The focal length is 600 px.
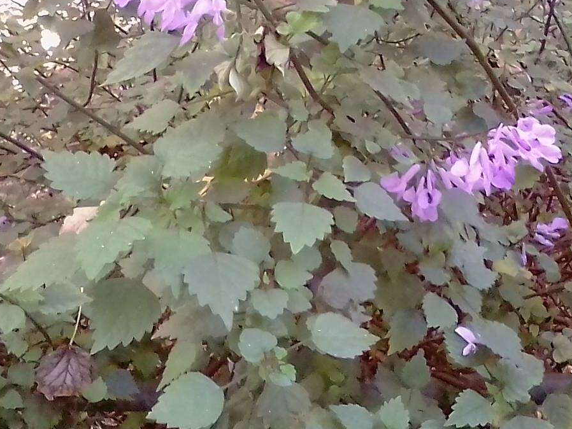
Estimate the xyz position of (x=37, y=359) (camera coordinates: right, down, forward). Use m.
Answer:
(-0.43, 0.26, 1.08)

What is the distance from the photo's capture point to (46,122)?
5.82ft

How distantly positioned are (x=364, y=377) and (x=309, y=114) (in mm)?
547

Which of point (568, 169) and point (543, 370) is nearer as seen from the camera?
point (543, 370)

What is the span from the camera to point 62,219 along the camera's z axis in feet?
4.60

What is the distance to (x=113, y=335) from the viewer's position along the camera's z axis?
71 cm

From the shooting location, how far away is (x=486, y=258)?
3.81 ft

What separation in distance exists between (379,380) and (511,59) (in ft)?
2.89

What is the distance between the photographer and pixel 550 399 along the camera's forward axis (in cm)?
107

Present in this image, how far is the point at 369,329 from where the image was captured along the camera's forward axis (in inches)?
52.7

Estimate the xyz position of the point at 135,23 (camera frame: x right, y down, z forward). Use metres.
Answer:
(-0.49, -0.63, 2.00)

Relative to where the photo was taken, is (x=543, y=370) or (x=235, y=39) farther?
(x=543, y=370)

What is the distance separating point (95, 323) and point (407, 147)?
57cm

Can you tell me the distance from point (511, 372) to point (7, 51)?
1.26 m

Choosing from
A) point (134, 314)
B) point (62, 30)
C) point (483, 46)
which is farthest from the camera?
point (483, 46)

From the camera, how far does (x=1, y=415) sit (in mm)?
1077

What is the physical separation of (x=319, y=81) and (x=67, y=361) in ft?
1.87

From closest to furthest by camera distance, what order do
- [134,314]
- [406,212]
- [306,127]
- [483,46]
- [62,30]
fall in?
[134,314] → [306,127] → [406,212] → [62,30] → [483,46]

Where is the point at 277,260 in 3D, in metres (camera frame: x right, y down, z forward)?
(-0.01, 0.06, 0.83)

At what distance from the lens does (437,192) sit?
909mm

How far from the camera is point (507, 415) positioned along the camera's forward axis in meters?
0.94

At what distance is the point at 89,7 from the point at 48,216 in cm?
52

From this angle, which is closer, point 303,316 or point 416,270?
point 303,316
